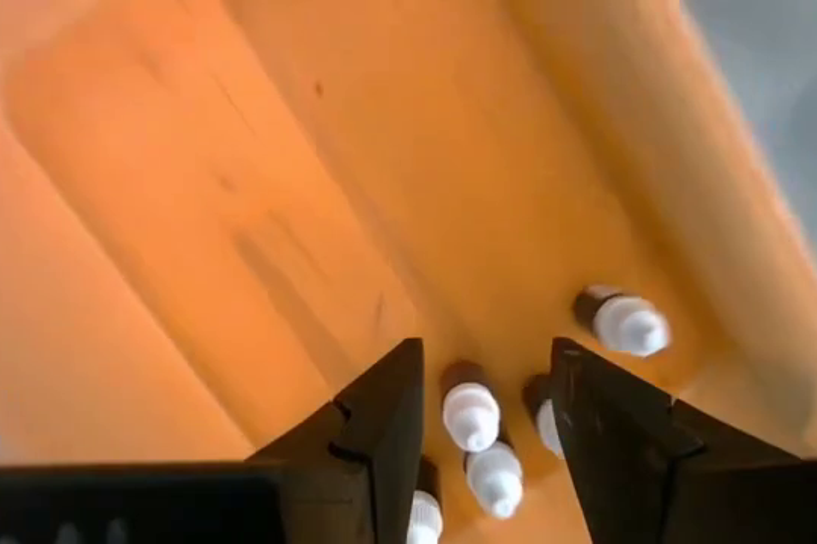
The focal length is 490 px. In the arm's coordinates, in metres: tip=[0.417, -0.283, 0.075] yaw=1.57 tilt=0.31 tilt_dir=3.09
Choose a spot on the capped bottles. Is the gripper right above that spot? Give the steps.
Capped bottles: pixel (471, 413)
Going straight down, the gripper lands at: (470, 312)
Error right in the image ~ -0.002 m
Error up in the image ~ -0.026 m
Image right, in the arm's axes = (cos(yaw), sin(yaw)) = (cos(1.57), sin(1.57)) = (0.001, 1.000)
Image up, in the arm's axes = (-sin(yaw), cos(yaw)) = (-1.000, 0.001)
Move = error right * image right + error up * image up = -0.002 * (0.001, 1.000) + (-0.026) * (-1.000, 0.001) = (0.026, -0.002) m
Target = tip + move = (0.417, -0.283) + (0.026, -0.002) = (0.443, -0.285) m
Length of the move = sqrt(0.026**2 + (-0.002)**2) = 0.026 m
Lined up (within 0.02 m)? 0.026 >= 0.02, so no
